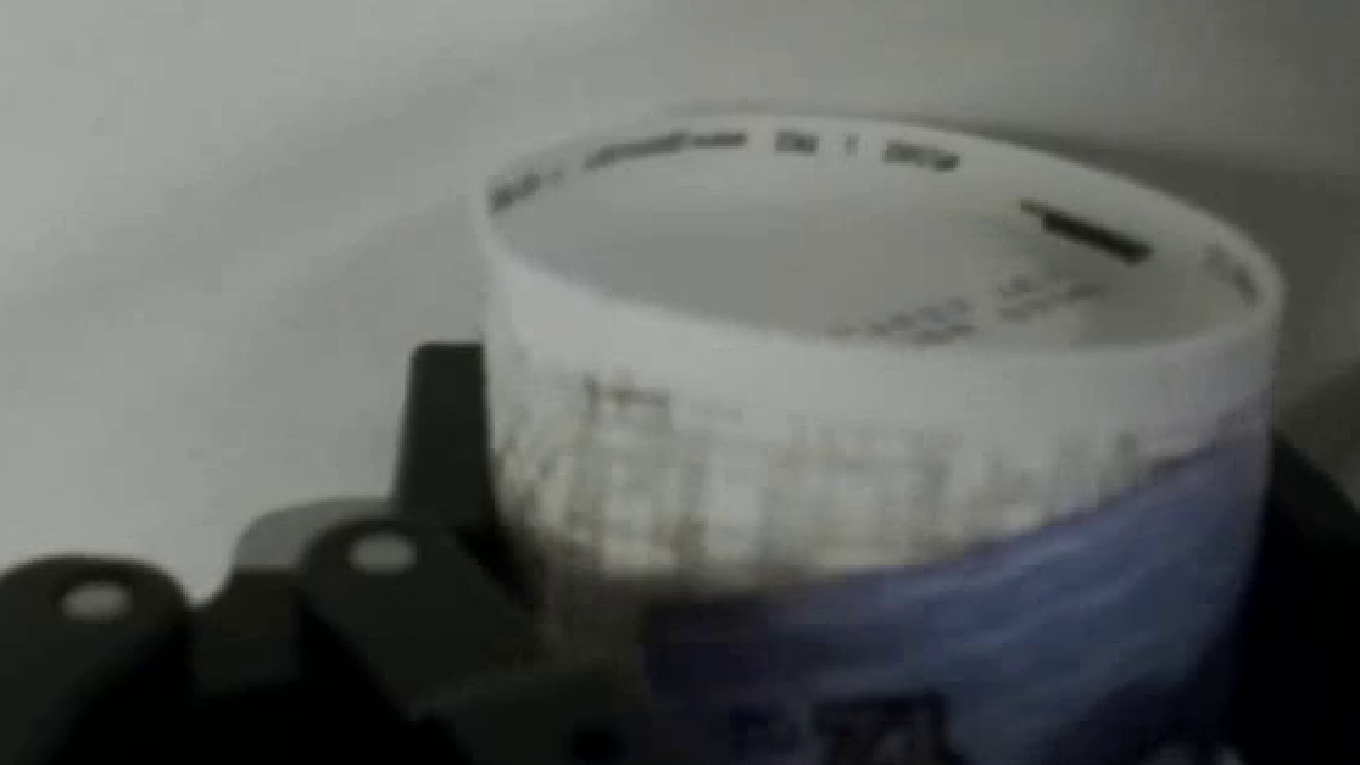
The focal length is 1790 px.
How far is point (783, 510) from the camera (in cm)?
12.2
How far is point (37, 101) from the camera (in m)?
0.165
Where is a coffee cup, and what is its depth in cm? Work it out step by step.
Location: (883, 427)
Endpoints: (493, 476), (1268, 476)
Apparent span = 1268 − 493 = 775 px
Actual span ≈ 5.6 cm
Distance from the camera = focal length × actual span ÷ apparent span = 1790 × 5.6 ÷ 775 = 12.9 cm
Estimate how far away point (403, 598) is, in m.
0.117
